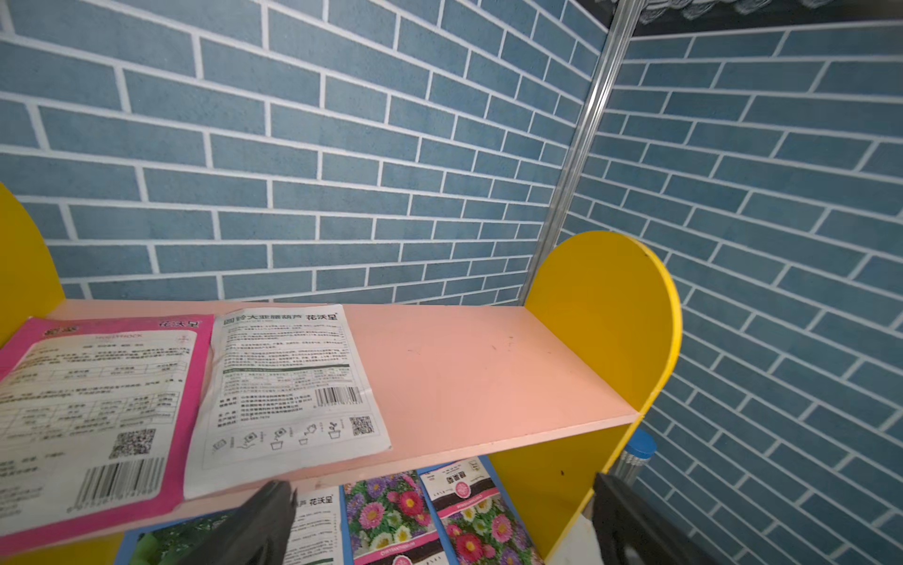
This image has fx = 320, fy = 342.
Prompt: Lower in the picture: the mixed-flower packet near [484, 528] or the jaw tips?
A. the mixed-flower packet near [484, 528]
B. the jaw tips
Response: A

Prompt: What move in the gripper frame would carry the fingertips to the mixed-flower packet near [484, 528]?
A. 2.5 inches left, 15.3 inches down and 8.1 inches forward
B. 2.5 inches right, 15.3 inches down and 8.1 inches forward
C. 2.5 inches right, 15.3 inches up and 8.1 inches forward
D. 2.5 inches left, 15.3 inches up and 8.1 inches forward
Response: B

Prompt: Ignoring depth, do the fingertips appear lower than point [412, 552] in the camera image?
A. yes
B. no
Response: B

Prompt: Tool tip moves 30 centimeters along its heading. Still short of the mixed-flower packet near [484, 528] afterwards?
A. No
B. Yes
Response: A

